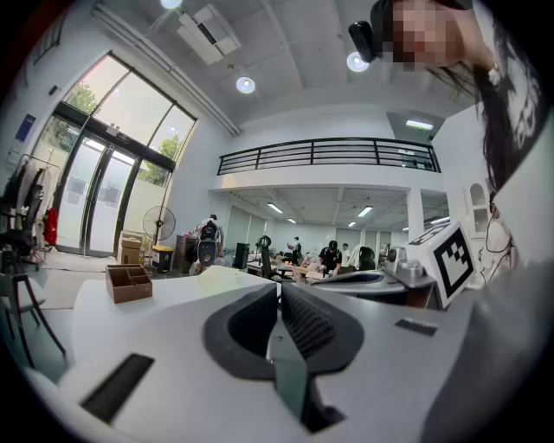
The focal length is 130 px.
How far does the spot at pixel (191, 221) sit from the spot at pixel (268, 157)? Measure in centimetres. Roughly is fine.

Around 285 cm.

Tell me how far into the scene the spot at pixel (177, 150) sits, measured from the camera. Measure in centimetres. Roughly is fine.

Around 295 cm.

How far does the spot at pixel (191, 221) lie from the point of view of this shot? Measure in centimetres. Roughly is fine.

Somewhere near 338 cm.

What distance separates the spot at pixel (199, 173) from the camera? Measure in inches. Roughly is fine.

The spot at pixel (199, 173) sits about 137 in away.

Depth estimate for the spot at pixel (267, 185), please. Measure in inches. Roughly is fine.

Looks like 119 in.

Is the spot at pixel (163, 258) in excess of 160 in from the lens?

no

